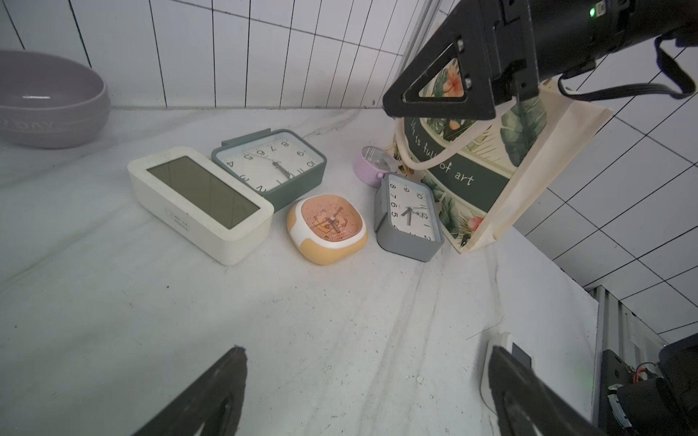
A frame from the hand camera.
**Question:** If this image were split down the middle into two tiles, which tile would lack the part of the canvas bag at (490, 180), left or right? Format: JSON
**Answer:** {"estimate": "left"}

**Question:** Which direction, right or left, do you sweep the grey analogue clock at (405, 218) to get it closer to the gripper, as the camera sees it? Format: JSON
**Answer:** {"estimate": "left"}

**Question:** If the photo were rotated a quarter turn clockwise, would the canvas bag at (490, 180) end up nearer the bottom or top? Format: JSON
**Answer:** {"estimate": "bottom"}

